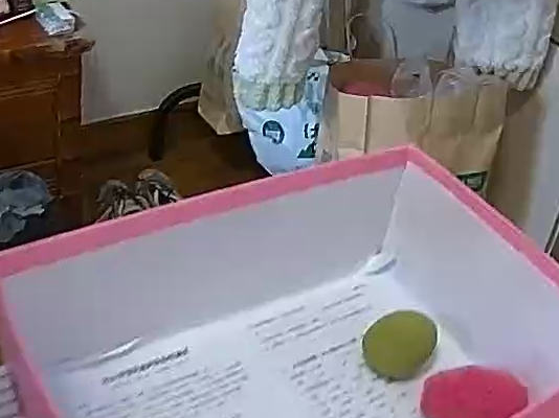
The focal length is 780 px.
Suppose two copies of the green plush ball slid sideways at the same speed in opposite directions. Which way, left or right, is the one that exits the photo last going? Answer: Left
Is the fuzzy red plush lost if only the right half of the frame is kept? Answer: No
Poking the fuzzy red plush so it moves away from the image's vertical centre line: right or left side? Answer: Left
